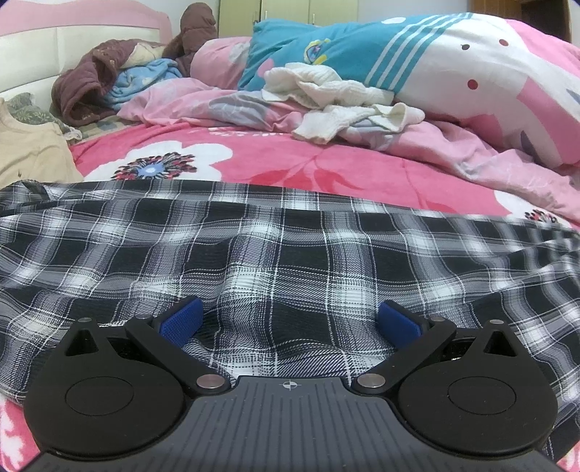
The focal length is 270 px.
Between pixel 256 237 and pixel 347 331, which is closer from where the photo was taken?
pixel 347 331

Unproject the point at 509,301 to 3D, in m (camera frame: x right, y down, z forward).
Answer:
(0.156, 0.044, 0.143)

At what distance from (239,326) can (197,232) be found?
9.2 centimetres

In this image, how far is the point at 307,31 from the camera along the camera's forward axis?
2.053 feet

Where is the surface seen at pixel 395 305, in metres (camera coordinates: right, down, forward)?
(0.051, 0.033, 0.124)

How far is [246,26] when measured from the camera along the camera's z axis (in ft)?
4.866

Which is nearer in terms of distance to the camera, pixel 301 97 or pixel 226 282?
pixel 226 282

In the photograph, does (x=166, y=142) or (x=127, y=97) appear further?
(x=127, y=97)

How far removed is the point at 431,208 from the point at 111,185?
34.6 cm

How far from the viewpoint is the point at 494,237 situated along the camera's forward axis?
8.62 inches

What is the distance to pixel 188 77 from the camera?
2.478 feet

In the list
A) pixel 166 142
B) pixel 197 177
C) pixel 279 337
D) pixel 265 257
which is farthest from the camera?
pixel 166 142

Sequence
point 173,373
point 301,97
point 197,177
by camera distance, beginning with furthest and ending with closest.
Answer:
1. point 301,97
2. point 197,177
3. point 173,373

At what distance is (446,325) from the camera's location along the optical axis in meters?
0.084

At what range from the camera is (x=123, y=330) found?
0.263 feet

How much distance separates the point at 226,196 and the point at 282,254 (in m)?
0.094

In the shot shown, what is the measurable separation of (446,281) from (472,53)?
0.492 m

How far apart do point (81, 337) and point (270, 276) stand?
10.4cm

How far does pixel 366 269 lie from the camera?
0.165 meters

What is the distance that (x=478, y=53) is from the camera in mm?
335

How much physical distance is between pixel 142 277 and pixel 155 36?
1.366 metres

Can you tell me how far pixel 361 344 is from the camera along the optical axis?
12.0 cm

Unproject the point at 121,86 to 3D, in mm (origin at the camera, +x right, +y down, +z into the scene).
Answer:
(-537, -480, 631)
